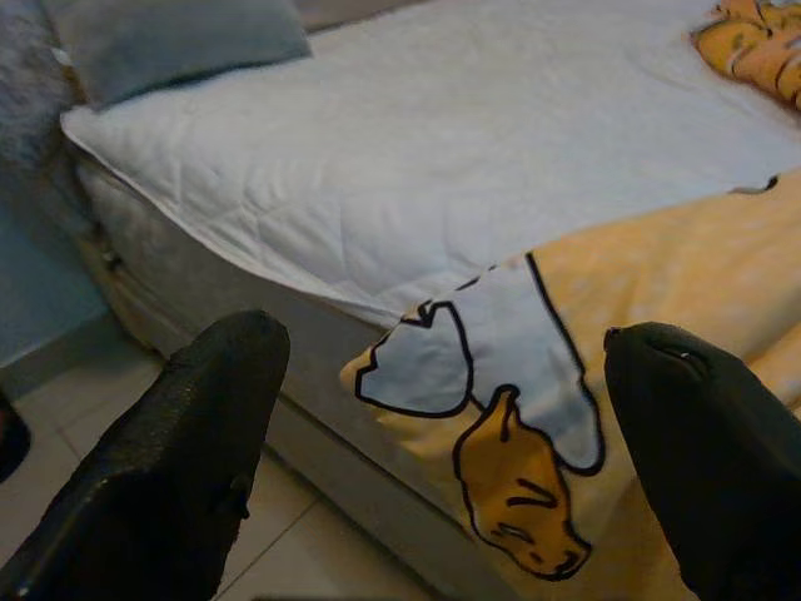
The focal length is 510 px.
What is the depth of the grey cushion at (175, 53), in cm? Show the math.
Actual size ≈ 39.7 cm
Edges: (68, 53), (308, 53)
Size in the image = 308 - 68 = 240 px
Distance = focal length · actual size / size in the image = 510 · 39.7 / 240 = 84.4 cm
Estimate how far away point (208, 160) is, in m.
0.666
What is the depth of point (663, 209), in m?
0.395
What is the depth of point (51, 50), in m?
0.821
